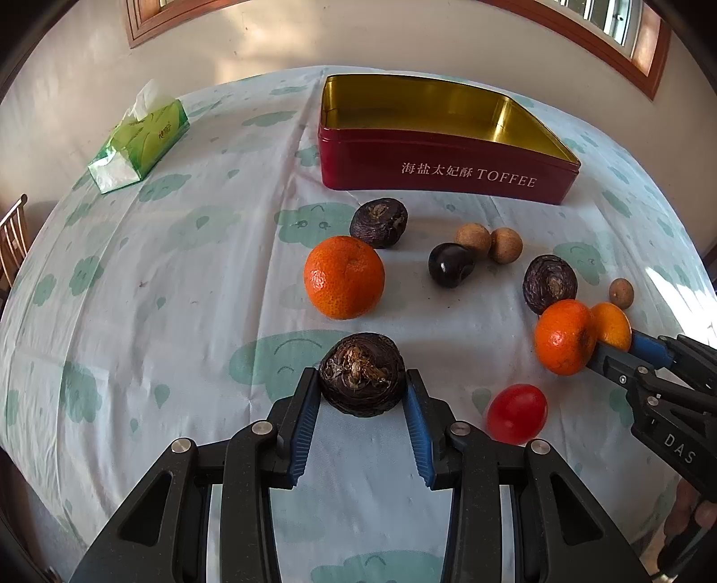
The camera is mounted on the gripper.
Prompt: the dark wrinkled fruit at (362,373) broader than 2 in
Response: no

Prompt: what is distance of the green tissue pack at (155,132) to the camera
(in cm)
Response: 21.6 cm

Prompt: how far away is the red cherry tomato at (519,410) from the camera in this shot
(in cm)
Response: 9.9 cm

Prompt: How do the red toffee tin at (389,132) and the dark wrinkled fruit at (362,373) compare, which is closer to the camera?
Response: the dark wrinkled fruit

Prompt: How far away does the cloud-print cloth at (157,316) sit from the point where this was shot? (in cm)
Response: 14.3 cm

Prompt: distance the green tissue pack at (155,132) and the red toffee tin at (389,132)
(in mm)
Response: 290 mm

